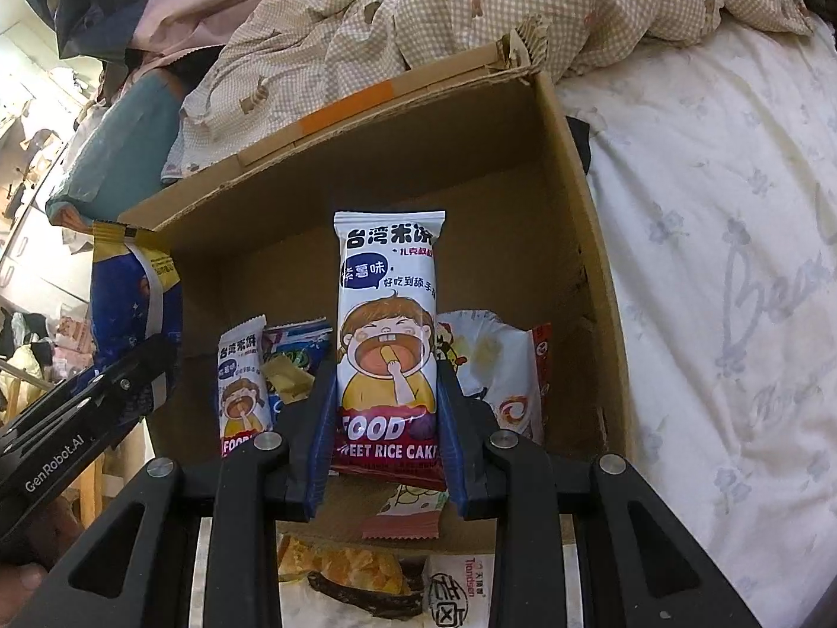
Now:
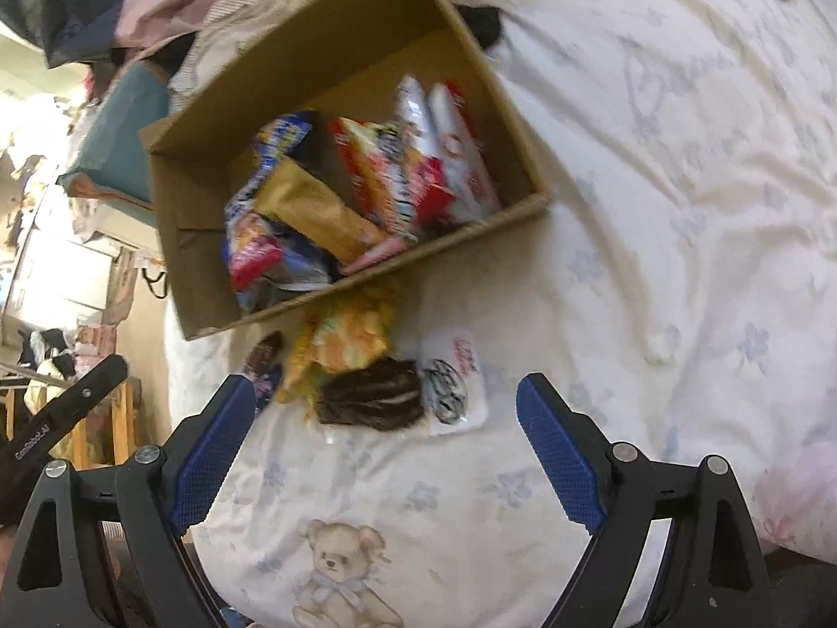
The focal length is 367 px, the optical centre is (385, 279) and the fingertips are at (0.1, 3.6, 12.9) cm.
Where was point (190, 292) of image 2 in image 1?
[169, 432]
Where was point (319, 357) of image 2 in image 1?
[322, 570]
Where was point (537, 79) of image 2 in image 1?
[625, 253]
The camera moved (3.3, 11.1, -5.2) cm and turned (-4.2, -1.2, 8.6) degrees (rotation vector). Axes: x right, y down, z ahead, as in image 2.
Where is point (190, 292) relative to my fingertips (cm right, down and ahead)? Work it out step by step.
Match in image 1: (169, 432)
Lens distortion: too large to triangulate
Estimated depth ≈ 28.4 cm
Right of the camera ≈ -16.8 cm
Down from the camera ≈ 1.1 cm
From the fingertips = (right, down, depth) - fingertips = (-16.8, 1.1, 28.4) - (0.1, 3.6, 12.9) = (-16.9, -2.5, 15.5) cm
Would the fingertips close on that exact spot? no
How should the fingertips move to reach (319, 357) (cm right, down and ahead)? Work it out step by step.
Match in image 1: (322, 570)
Lens distortion: too large to triangulate
Estimated depth ≈ 22.8 cm
Right of the camera ≈ -4.2 cm
Down from the camera ≈ 5.0 cm
From the fingertips = (right, down, depth) - fingertips = (-4.2, 5.0, 22.8) - (0.1, 3.6, 12.9) = (-4.3, 1.4, 9.9) cm
Would the fingertips close on that exact spot? no
